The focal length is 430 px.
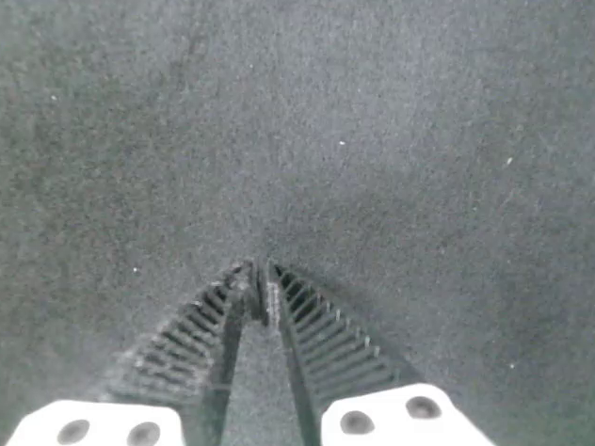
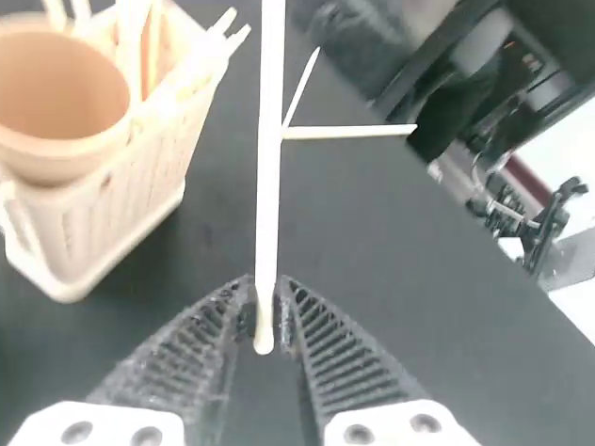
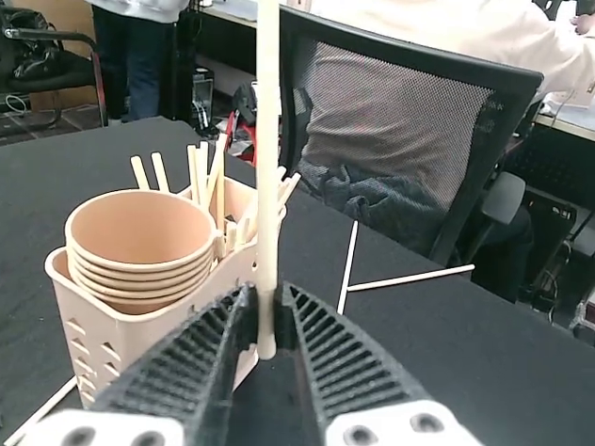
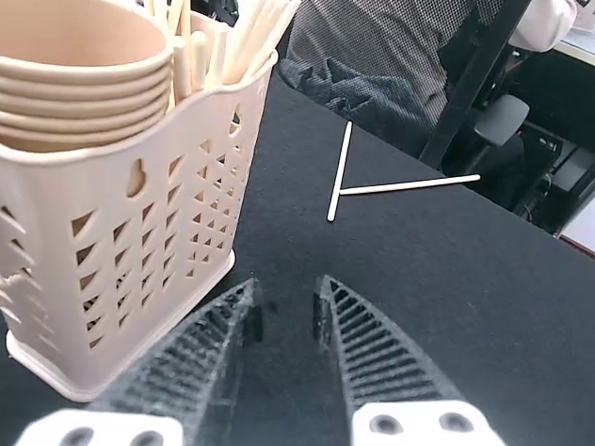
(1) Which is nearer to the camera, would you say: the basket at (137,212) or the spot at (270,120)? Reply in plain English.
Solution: Of the basket at (137,212) and the spot at (270,120), the shallower in depth is the basket at (137,212).
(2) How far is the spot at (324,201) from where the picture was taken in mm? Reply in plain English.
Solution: Seen from the camera, the spot at (324,201) lies at a depth of 398 millimeters.
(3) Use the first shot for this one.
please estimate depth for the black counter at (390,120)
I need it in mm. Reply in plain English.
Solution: The black counter at (390,120) appears at a camera distance of 121 millimeters.
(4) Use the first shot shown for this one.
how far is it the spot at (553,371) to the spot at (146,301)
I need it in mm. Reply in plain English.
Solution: The 3D distance between the spot at (553,371) and the spot at (146,301) comes to 129 millimeters.
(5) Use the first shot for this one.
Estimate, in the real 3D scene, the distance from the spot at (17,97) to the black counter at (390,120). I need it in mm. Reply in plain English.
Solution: The vector from the spot at (17,97) to the black counter at (390,120) has a length of 103 millimeters.
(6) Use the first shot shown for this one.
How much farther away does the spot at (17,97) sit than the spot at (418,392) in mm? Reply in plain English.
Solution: From the camera, the spot at (17,97) is more distant than the spot at (418,392) by 39 millimeters.
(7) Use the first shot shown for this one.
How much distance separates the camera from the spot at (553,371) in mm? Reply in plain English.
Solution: Along the camera's viewing axis, the spot at (553,371) is 139 millimeters out.
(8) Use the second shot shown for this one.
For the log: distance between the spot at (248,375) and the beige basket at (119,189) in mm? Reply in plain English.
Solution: The direct distance between the spot at (248,375) and the beige basket at (119,189) works out to 189 millimeters.
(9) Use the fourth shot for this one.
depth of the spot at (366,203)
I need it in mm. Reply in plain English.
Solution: The distance between the lens and the spot at (366,203) is 411 millimeters.
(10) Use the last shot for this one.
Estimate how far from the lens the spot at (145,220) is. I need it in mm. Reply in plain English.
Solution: Seen from the camera, the spot at (145,220) lies at a depth of 179 millimeters.
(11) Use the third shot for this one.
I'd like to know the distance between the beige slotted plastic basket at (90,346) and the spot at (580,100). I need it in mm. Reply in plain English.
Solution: Going straight from the beige slotted plastic basket at (90,346) to the spot at (580,100) covers 1767 millimeters.
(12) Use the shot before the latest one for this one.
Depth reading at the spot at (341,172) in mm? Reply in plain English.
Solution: By my estimate, the spot at (341,172) is 928 millimeters from the camera.
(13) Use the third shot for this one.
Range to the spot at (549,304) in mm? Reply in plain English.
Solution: The camera is separated from the spot at (549,304) by 1613 millimeters.
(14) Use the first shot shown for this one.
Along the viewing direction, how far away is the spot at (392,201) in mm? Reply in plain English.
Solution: The spot at (392,201) has a depth from the camera of 126 millimeters.
